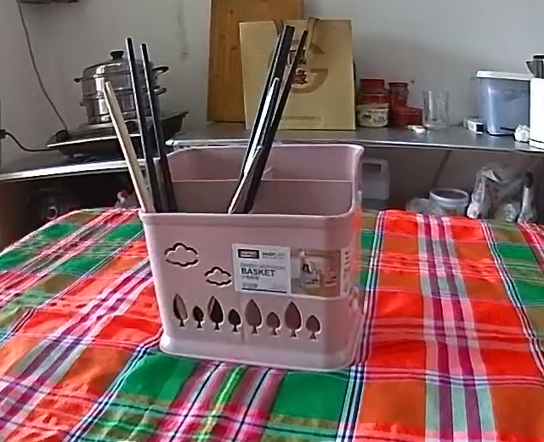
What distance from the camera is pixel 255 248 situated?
1.110 ft

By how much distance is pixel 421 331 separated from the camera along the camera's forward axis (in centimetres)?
39.0

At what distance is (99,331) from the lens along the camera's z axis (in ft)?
1.332

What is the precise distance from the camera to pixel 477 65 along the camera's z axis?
61.54 inches

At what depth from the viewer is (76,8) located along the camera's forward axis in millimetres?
1750

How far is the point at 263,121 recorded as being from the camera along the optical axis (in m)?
0.359

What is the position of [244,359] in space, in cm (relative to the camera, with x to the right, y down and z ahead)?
(-1.9, 9.9, 36.4)

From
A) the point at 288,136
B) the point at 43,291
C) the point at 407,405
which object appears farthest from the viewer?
the point at 288,136

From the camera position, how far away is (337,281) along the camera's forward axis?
13.14 inches

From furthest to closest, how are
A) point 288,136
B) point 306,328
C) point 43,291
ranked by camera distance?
1. point 288,136
2. point 43,291
3. point 306,328

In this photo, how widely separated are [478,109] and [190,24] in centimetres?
98.2

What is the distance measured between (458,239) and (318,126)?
3.025 ft

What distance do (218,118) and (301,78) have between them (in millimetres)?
395

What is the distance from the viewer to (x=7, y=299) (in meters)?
0.485

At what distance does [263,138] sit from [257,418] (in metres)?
0.186

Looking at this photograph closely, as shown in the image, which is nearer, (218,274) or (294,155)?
(218,274)

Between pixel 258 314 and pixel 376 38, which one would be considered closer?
pixel 258 314

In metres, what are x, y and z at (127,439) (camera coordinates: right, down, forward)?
(-0.086, 0.129, 0.284)

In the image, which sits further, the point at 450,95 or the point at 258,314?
the point at 450,95

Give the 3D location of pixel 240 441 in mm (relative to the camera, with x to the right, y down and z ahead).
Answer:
(-17, 125, 279)

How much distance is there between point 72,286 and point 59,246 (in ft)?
0.527

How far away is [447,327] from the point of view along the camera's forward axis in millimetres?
395

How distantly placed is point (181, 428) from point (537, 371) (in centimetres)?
24.6
